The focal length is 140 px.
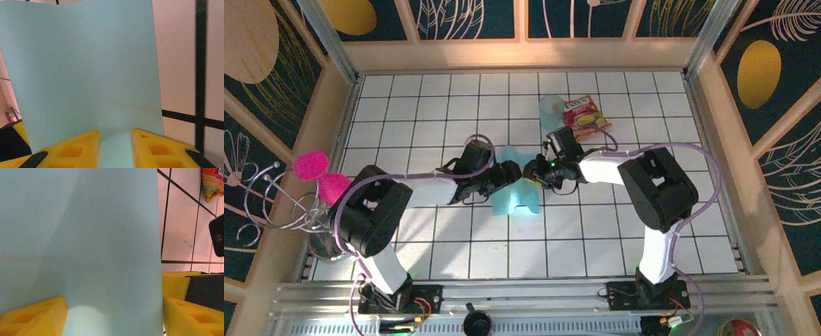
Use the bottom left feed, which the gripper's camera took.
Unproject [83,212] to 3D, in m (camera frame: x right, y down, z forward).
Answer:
(-0.019, -0.027, 0.092)

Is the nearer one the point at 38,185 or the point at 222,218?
the point at 38,185

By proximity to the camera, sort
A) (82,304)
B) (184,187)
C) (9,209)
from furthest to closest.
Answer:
(184,187) > (82,304) > (9,209)

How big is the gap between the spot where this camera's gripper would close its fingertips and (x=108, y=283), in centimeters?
1.4

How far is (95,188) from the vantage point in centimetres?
9.3

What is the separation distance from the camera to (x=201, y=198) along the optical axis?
0.772 feet

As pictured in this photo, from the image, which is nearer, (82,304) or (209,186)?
(82,304)

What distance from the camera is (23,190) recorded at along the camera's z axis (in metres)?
0.07

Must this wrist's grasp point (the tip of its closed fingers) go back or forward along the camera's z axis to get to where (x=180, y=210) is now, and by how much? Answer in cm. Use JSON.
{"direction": "forward", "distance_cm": 9.8}

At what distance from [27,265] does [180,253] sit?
19.6cm

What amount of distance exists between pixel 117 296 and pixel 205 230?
257 millimetres

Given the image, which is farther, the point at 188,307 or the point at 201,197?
the point at 201,197

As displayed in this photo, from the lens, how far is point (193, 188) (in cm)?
21.2

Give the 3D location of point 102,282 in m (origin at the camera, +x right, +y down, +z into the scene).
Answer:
(-0.006, 0.020, 0.095)

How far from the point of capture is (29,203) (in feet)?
0.25

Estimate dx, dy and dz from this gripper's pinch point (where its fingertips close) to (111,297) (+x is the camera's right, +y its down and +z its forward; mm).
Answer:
(-1, -4, 2)

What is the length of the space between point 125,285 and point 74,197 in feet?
0.22

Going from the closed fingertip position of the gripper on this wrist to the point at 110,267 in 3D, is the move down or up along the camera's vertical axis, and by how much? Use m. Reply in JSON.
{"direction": "up", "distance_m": 0.024}

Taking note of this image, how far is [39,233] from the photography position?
80mm

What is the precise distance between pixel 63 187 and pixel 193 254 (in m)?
0.23

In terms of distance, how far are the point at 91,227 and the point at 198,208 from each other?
0.22m

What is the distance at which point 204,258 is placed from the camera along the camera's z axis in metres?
0.28

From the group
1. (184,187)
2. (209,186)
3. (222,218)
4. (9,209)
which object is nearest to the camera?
(9,209)

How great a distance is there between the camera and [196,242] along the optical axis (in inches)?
9.38

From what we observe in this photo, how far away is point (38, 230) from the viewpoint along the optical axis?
8.0 cm

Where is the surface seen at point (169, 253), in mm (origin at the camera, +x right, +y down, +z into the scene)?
(76, 1, 181)

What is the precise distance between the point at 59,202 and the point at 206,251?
0.983ft
